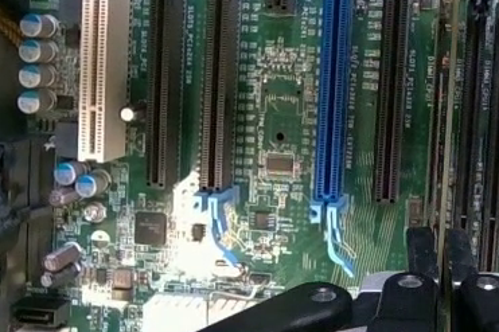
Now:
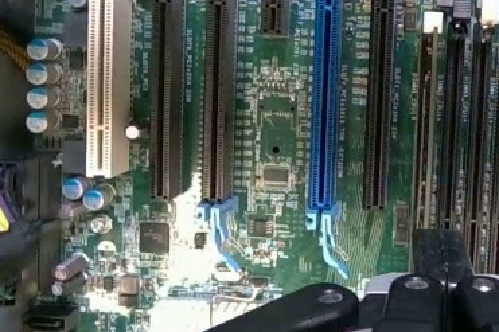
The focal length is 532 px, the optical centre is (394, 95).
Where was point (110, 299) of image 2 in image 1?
[103, 292]
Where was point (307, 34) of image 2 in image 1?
[315, 12]
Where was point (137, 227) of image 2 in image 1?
[133, 217]
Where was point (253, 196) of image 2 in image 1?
[255, 187]
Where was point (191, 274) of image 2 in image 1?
[188, 269]
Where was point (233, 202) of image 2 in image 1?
[233, 192]
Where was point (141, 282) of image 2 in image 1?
[136, 276]
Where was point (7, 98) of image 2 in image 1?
[0, 76]
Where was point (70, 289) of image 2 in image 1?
[61, 281]
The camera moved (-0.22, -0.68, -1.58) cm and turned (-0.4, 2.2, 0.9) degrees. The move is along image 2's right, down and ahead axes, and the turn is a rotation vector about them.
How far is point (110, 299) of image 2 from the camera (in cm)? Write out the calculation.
Same point in image 1: (103, 292)
Lens distortion: small
Corrected for the turn = (103, 292) rotated by (0.4, -2.2, -0.9) degrees = (80, 297)
Shift in x = 80 − 110 = -30 px
Pixels from centre = 80 − 394 = -314 px
Depth = (focal length × move right − pixels from centre × move ahead) / shift = (532 × (-0.22) − (-314) × (-1.58)) / (-30) = (-117.04 − 496.12) / (-30) = -613.16 / (-30) = 20.4 cm
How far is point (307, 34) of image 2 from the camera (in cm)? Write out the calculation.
Same point in image 1: (315, 12)
Lens distortion: small
Corrected for the turn = (315, 12) rotated by (0.4, -2.2, -0.9) degrees = (293, 9)
Shift in y = 9 − 34 = -25 px
Pixels from centre = 9 − 95 = -86 px
Depth = (focal length × move down − pixels from centre × move ahead) / shift = (532 × (-0.68) − (-86) × (-1.58)) / (-25) = (-361.76 − 135.88) / (-25) = -497.64 / (-25) = 19.9 cm
